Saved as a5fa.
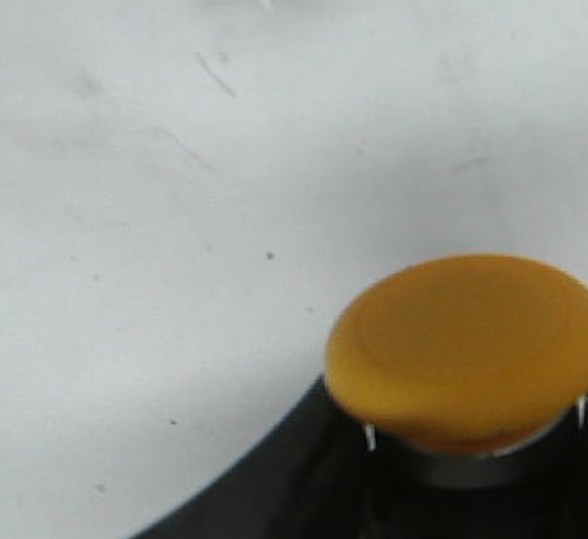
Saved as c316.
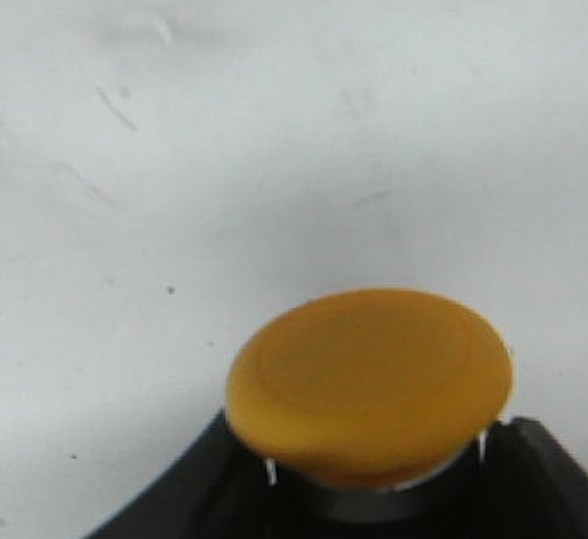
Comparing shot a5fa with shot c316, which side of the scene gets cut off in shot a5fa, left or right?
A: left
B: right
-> B
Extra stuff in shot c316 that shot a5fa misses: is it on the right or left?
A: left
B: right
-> B
